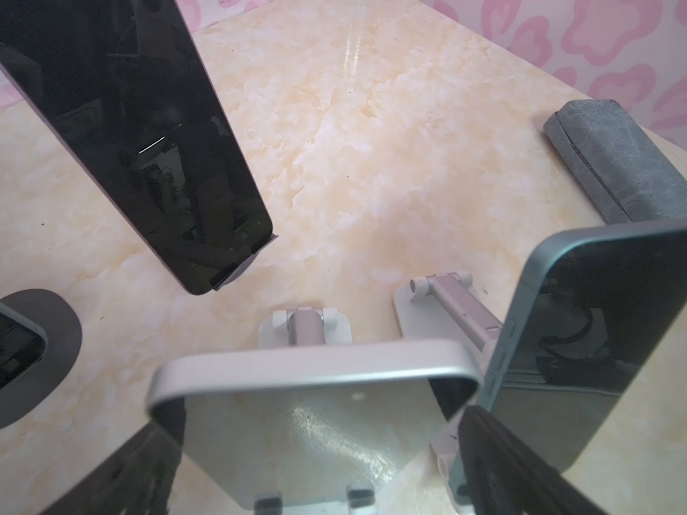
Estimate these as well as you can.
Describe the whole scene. Phones with dark or reflective screens are arranged on a cream marbled table, some held up by folding stands. A grey case lies at the right, and the wall behind has a pink pattern. Two dark, blurry gripper fingers reach in from the bottom edge.
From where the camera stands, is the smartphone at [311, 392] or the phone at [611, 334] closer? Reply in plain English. The smartphone is the nearer one.
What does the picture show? Several phones, some propped on stands, are on a cream marbled tabletop with a grey case nearby.
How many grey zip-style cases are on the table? There is one grey case on the table.
